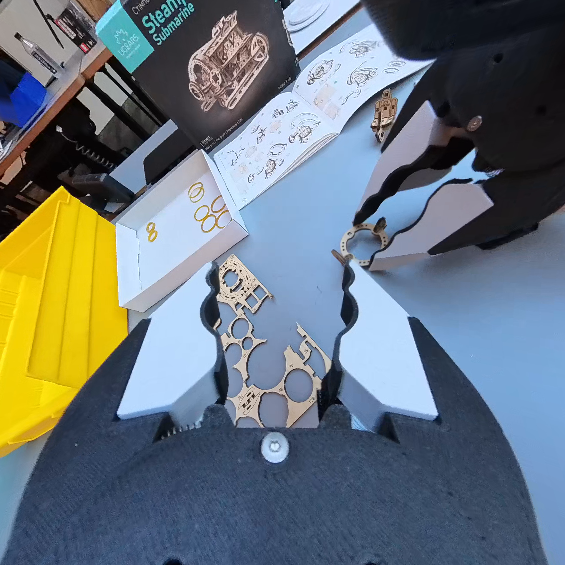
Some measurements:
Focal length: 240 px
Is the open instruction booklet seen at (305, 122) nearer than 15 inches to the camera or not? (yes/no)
yes
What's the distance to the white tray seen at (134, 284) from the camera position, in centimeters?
It's roughly 33.9 centimeters from the lens.
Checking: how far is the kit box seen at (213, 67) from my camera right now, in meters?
Approximately 0.313 meters.
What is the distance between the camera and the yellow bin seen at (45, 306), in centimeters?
Looks like 24.3 centimeters.
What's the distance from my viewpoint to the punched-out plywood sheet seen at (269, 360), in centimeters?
Somewhere near 22.1 centimeters.
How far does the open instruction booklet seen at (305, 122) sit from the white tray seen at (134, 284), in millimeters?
Looks like 320 millimeters.
